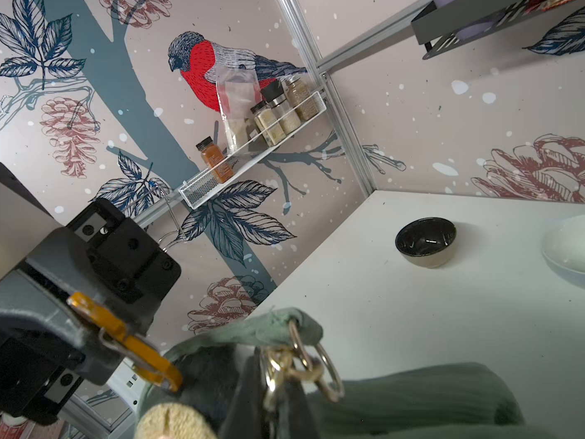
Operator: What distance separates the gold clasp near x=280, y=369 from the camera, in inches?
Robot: 3.3 inches.
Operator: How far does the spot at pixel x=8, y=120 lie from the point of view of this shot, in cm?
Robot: 52.0 centimeters.
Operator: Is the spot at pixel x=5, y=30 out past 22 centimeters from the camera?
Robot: Yes.
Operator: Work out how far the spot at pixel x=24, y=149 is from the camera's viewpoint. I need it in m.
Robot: 0.539 meters.
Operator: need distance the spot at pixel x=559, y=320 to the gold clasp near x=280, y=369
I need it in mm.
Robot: 521 millimeters.
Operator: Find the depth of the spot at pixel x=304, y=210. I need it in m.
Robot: 0.924 meters.
